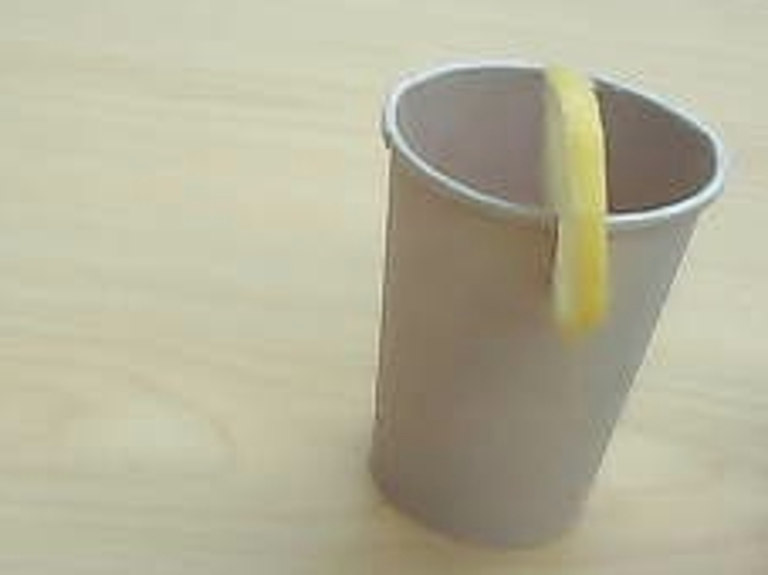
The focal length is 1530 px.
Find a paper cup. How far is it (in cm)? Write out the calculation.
Location: (512, 309)
Edge pixels: (383, 299), (660, 310)
Span in the image = √((660 - 383)² + (310 - 299)²) = 277 px
Physical span ≈ 5.8 cm
Depth = focal length × physical span / span in the image = 1530 × 5.8 / 277 = 32.0 cm
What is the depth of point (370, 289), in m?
0.440
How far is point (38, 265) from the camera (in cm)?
42.9
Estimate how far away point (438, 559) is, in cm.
34.2
